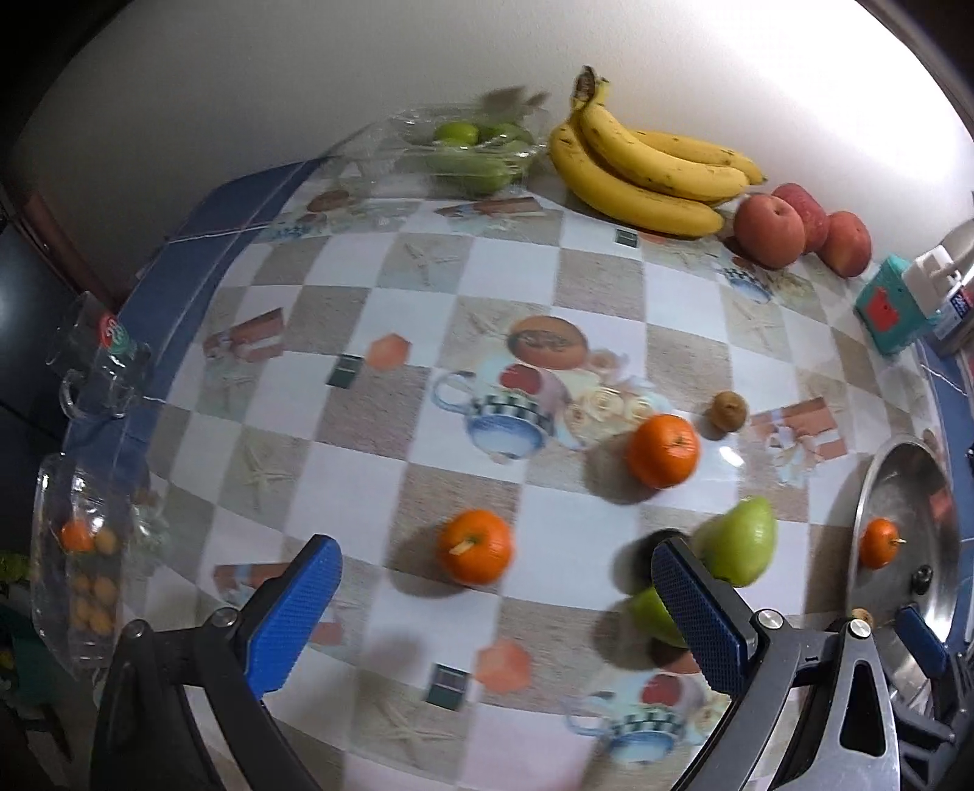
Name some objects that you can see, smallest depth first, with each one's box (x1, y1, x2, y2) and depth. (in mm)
green pear: [693, 497, 777, 588]; 150 mm
green pear: [629, 587, 687, 649]; 152 mm
red peach: [734, 194, 805, 270]; 224 mm
yellow banana: [580, 80, 748, 203]; 231 mm
yellow banana: [630, 130, 767, 185]; 235 mm
yellow banana: [549, 113, 723, 237]; 257 mm
green pear: [496, 140, 533, 176]; 258 mm
clear plastic container: [330, 105, 550, 200]; 267 mm
green pear: [426, 144, 521, 198]; 273 mm
green pear: [478, 122, 534, 145]; 286 mm
green pear: [434, 121, 479, 145]; 304 mm

